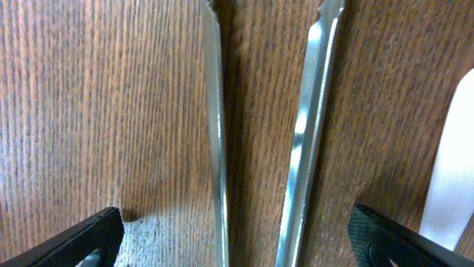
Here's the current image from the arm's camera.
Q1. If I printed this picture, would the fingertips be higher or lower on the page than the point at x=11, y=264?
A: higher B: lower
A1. A: higher

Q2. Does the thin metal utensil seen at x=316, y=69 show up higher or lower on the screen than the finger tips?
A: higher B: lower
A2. A: higher

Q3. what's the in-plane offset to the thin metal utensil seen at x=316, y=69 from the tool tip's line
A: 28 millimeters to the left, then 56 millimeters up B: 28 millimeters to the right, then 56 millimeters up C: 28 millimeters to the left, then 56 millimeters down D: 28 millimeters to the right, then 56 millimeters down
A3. B: 28 millimeters to the right, then 56 millimeters up

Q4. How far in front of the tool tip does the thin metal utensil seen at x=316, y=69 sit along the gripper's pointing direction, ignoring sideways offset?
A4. 13 millimeters

